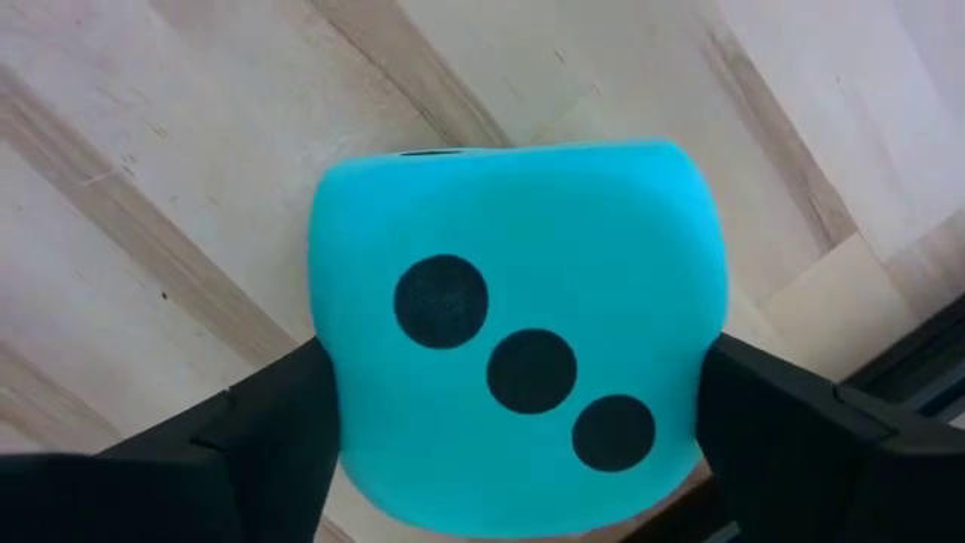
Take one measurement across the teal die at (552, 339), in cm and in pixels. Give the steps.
Actual size ≈ 7.2 cm
Edges: (327, 349), (718, 333)
Size in pixels = sqrt((718 - 327)^2 + (349 - 333)^2) = 391 px
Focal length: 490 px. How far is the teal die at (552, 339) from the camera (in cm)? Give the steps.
Distance = focal length * actual size / size in pixels = 490 * 7.2 / 391 = 9.0 cm
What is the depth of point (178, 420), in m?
0.066
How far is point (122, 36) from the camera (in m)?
0.145
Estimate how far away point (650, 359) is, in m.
0.091
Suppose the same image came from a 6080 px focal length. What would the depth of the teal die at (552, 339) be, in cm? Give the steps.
Distance = focal length * actual size / size in pixels = 6080 * 7.2 / 391 = 112.0 cm
